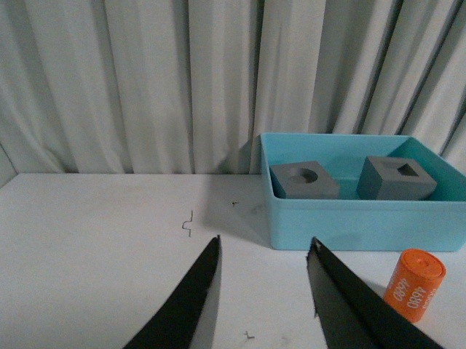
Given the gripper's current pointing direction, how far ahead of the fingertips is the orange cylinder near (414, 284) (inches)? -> ~5.5 in.
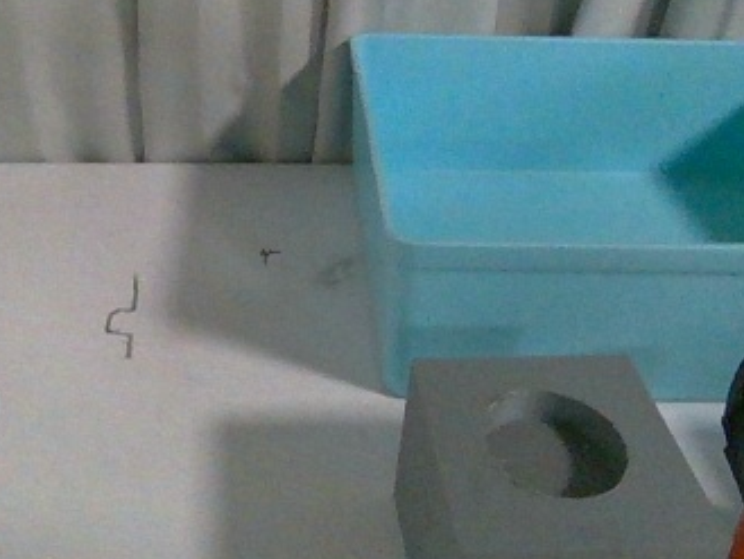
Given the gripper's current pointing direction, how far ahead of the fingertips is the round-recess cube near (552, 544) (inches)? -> ~4.4 in.
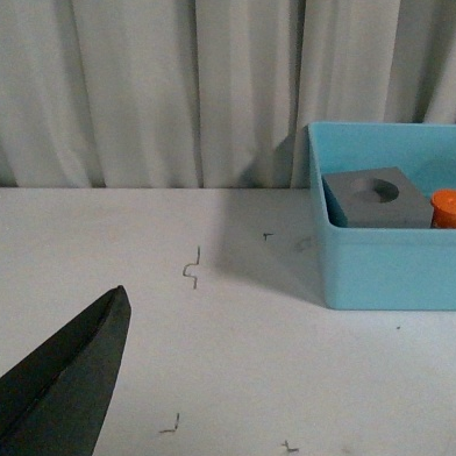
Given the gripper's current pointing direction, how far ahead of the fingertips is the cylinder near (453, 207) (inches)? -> ~12.0 in.
